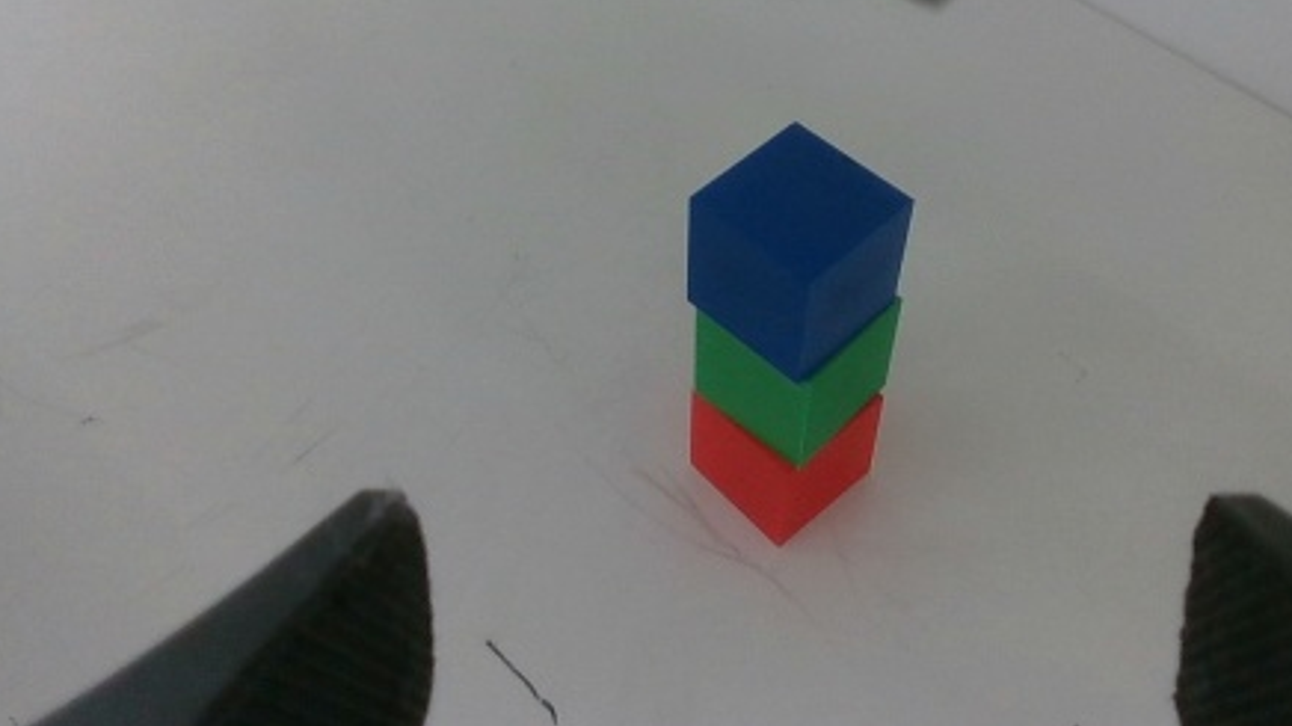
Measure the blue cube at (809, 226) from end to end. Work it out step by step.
Physical size ≈ 6.8 cm
Edge pixels: (730, 329), (859, 163)
Apparent size = √((859 - 730)² + (329 - 163)²) = 210 px
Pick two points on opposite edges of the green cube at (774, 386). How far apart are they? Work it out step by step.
Physical size ≈ 6.5 cm
Edge pixels: (701, 391), (885, 380)
Apparent size = √((885 - 701)² + (391 - 380)²) = 184 px
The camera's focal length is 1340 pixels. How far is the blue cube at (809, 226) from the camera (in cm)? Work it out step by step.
Distance from the camera = focal length · physical size / apparent size = 1340 · 6.8 / 210 = 43.4 cm
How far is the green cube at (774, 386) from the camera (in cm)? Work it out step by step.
Distance from the camera = focal length · physical size / apparent size = 1340 · 6.5 / 184 = 47.3 cm
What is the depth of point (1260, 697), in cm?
10.3
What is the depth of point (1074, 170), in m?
0.640
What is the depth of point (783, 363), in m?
0.425
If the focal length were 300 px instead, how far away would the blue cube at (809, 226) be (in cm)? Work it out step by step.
Distance from the camera = focal length · physical size / apparent size = 300 · 6.8 / 210 = 9.7 cm
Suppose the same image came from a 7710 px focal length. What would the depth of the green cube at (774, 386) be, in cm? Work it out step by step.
Distance from the camera = focal length · physical size / apparent size = 7710 · 6.5 / 184 = 272.4 cm
